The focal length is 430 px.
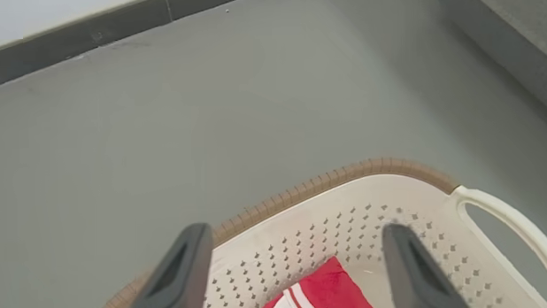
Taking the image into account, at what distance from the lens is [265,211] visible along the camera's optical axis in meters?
0.305

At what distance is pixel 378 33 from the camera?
25.99 inches

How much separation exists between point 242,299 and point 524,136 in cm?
42.1

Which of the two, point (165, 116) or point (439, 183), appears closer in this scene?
point (439, 183)

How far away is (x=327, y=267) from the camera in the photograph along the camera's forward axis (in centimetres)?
39.2

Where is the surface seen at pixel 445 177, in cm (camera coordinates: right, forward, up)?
(12.8, 30.9, -1.7)

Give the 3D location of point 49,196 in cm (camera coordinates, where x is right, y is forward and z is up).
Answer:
(-26.3, 51.5, -5.1)

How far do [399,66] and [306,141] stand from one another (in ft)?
0.621

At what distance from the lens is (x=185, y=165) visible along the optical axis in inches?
20.99

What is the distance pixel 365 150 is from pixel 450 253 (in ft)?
0.732

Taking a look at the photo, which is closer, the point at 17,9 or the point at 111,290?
the point at 111,290

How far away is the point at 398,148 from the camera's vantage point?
1.758ft

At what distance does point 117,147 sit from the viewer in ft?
1.813

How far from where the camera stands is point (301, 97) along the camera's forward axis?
0.591 meters

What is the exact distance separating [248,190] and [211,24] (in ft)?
0.977

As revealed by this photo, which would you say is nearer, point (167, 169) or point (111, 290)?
point (111, 290)

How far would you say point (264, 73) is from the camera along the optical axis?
61.7 cm
